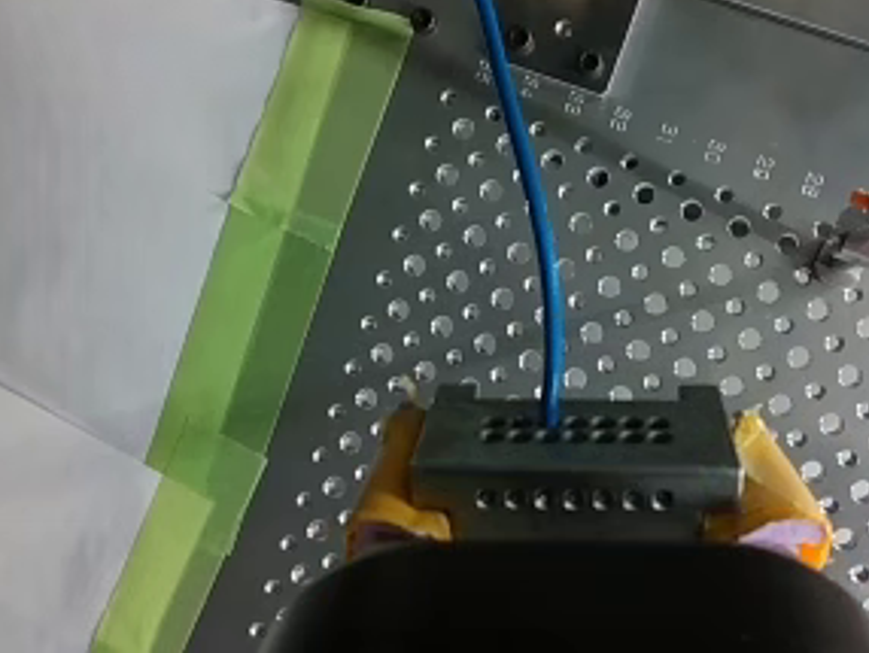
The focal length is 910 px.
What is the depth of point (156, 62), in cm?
39.8
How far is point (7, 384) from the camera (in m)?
0.413
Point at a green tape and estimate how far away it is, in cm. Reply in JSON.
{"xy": [347, 50], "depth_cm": 38.4}
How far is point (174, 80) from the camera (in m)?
0.396
